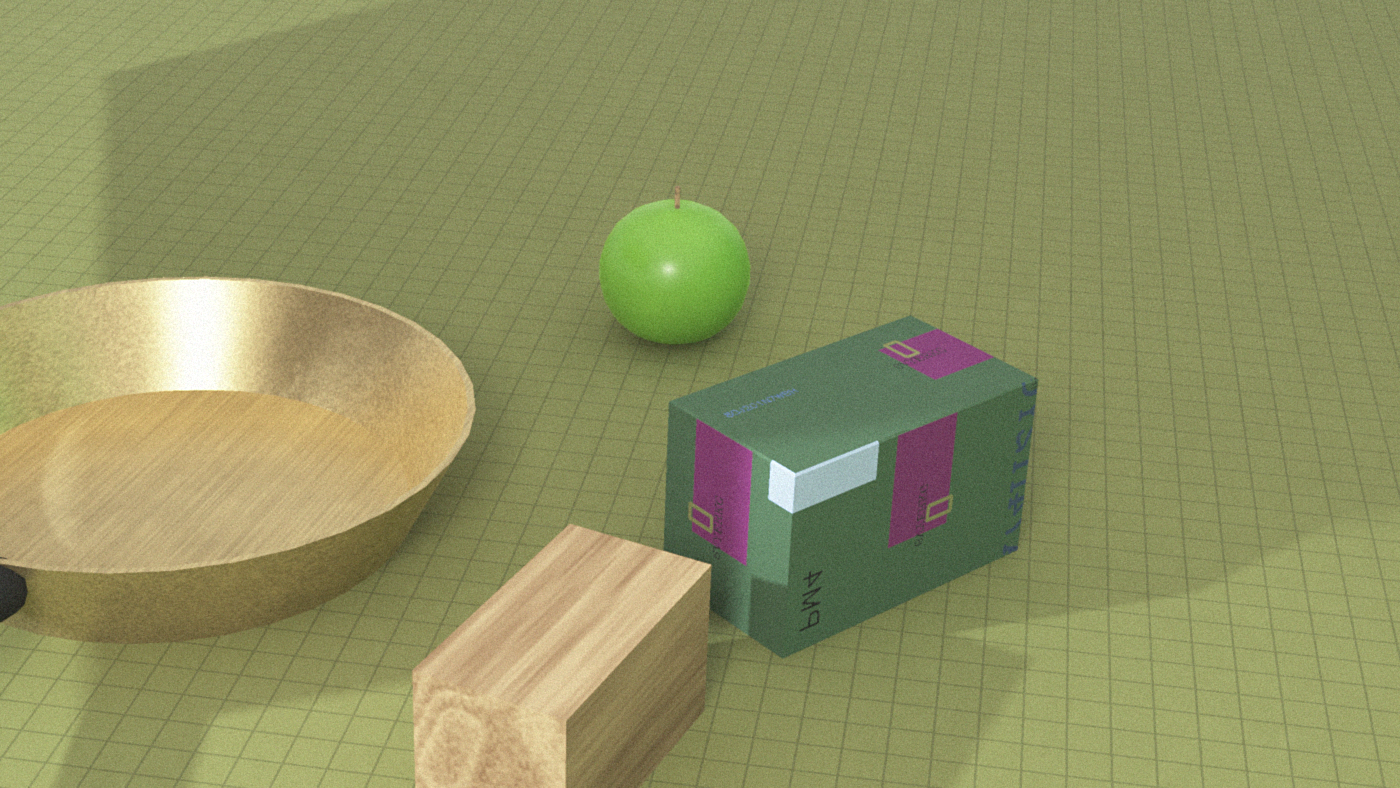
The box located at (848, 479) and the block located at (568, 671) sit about 14.7cm from each other.
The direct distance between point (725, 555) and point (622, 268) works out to 22.0cm.
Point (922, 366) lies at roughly 84.6cm from the camera.
